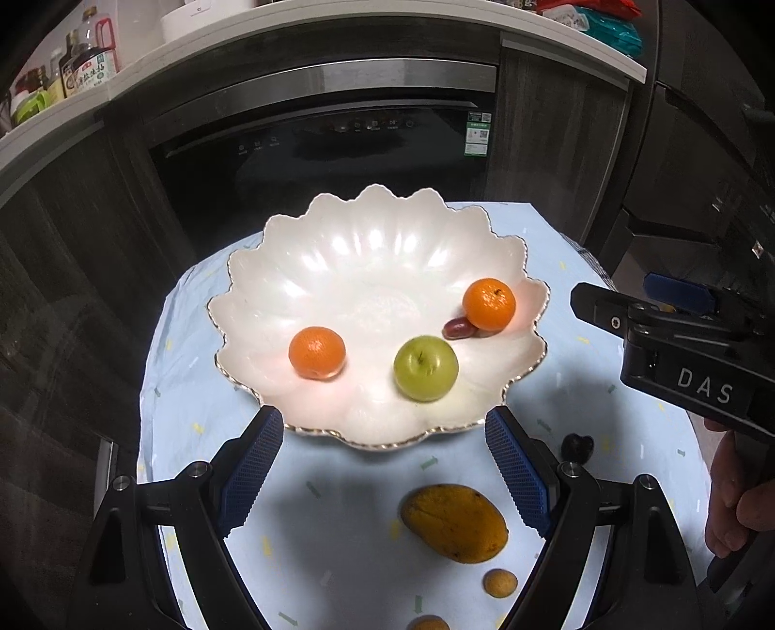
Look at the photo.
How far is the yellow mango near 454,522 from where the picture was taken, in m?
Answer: 0.152 m
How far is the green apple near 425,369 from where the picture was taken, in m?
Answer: 0.207 m
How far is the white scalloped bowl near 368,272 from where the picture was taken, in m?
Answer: 0.322 m
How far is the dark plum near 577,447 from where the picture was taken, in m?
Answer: 0.181 m
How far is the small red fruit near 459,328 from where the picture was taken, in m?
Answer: 0.256 m
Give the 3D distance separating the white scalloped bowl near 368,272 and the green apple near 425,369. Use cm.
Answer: 15.2 cm
